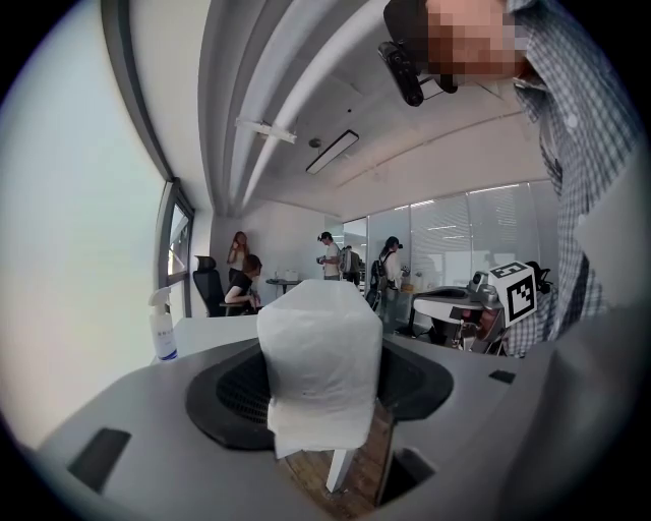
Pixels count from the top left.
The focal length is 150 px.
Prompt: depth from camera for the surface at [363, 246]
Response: About 4.05 meters from the camera.

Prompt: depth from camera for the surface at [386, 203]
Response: About 3.34 meters from the camera.

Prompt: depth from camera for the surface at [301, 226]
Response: About 3.89 meters from the camera.

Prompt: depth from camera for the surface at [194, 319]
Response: About 0.70 meters from the camera.

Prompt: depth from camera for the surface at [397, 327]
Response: About 2.50 meters from the camera.

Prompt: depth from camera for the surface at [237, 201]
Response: About 2.31 meters from the camera.

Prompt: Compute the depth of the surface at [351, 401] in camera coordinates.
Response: Maybe 0.07 meters.

